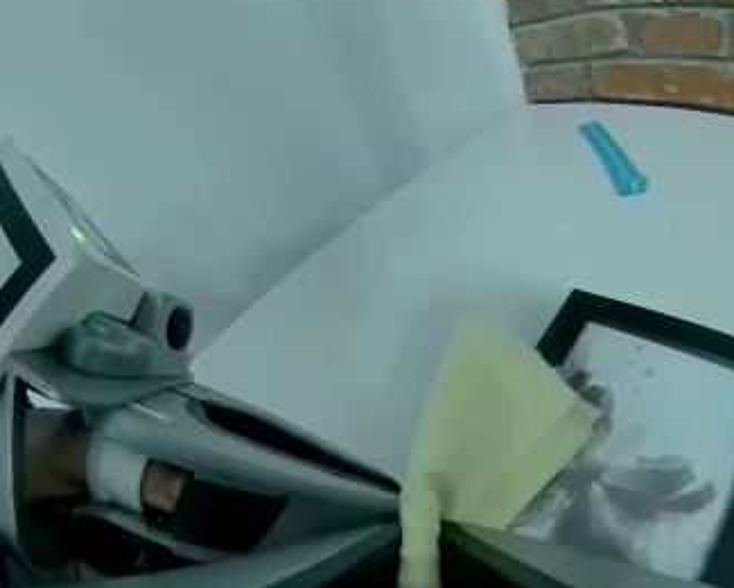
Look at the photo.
Please tell me the depth of the point at x=588, y=170 as seen from the camera.
1: 36.9 centimeters
2: 25.8 centimeters
Answer: 2
Please tell me the depth of the point at x=385, y=561 as seen from the camera.
1: 23.8 centimeters
2: 7.7 centimeters
3: 13.5 centimeters
4: 41.8 centimeters
Answer: 2
Please tell me the depth of the point at x=475, y=512 as seen from the camera.
1: 10.3 centimeters
2: 6.4 centimeters
Answer: 1
Please tell me the depth of the point at x=547, y=435 as seen from the camera.
1: 22.5 centimeters
2: 11.1 centimeters
Answer: 2
Please tell me the depth of the point at x=328, y=263 as seen from the camera.
1: 33.5 centimeters
2: 69.9 centimeters
Answer: 1
Please tell me the depth of the point at x=150, y=442 as seen from the camera.
1: 11.2 centimeters
2: 7.7 centimeters
3: 23.4 centimeters
4: 16.2 centimeters
Answer: 2
How far does the point at x=572, y=191 lie from the point of view of this shot?
1: 93.4 centimeters
2: 59.8 centimeters
3: 38.3 centimeters
4: 24.5 centimeters
Answer: 4
